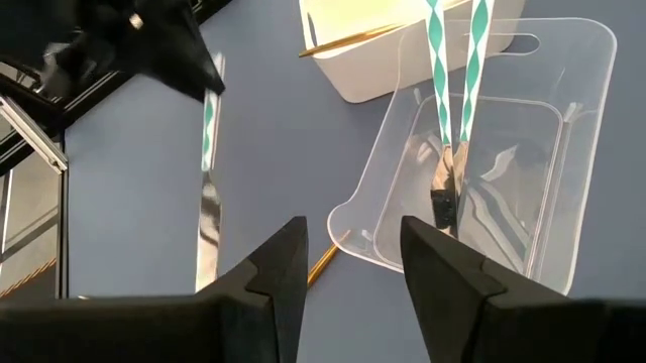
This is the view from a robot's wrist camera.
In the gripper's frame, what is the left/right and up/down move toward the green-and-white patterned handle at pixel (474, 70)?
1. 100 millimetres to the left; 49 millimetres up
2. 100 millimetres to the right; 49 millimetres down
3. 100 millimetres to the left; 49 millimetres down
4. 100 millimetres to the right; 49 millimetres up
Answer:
4
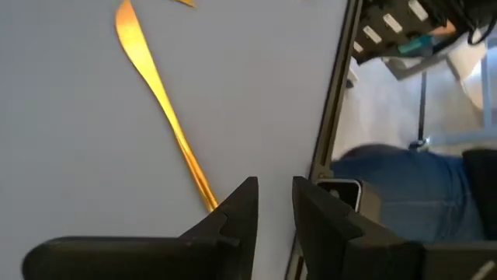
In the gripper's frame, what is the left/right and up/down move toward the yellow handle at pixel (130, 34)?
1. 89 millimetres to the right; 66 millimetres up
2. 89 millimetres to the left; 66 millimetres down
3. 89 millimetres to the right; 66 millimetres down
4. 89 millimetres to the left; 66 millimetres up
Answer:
4
